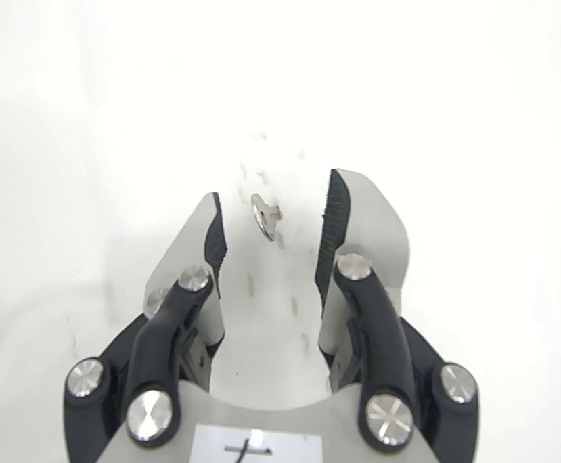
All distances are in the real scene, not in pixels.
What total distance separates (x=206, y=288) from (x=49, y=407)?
0.358ft

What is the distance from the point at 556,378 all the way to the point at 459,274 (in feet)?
0.21

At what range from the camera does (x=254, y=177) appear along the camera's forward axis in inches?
5.62

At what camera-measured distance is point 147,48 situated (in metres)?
0.14

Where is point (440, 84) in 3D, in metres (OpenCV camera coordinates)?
(0.078, -0.071, 0.153)

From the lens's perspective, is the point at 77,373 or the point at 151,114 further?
the point at 151,114

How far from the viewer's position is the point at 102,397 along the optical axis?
6.7 centimetres

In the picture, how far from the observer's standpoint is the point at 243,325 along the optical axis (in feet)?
0.46

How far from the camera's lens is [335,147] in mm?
146

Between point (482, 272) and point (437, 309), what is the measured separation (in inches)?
1.07

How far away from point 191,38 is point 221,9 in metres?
0.02

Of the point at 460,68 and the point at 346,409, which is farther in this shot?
the point at 460,68

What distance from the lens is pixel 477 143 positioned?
153 mm

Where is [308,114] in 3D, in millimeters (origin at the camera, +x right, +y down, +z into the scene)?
(14, -54, 146)

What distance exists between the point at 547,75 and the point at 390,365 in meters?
0.18

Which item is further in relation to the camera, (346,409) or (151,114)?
(151,114)

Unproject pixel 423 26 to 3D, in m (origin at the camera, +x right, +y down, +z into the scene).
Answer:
(0.073, -0.103, 0.154)

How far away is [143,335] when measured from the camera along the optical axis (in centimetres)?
7.5

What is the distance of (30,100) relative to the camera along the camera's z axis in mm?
138

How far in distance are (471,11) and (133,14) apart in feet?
0.56

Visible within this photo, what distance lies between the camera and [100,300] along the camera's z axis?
137 millimetres
